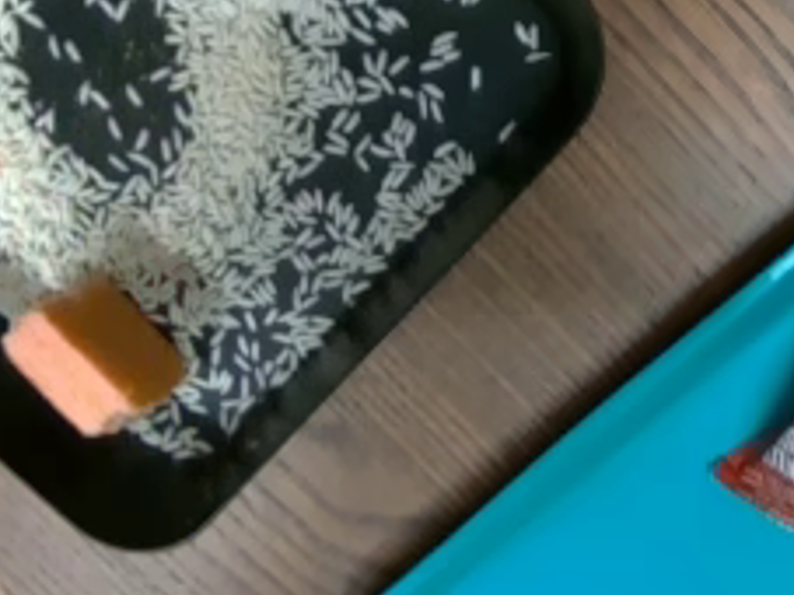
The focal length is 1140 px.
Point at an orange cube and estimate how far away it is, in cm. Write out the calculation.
Pixel: (89, 348)
Edge pixels: (44, 305), (148, 409)
Apparent size = √((148 − 44)² + (409 − 305)²) = 147 px
Actual size ≈ 3.7 cm
Depth = focal length × actual size ÷ apparent size = 1140 × 3.7 ÷ 147 = 28.7 cm
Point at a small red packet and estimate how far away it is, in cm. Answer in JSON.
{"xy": [788, 470], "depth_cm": 28.7}
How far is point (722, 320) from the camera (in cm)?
28.9
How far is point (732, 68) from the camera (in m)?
0.29
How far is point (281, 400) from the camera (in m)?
0.32
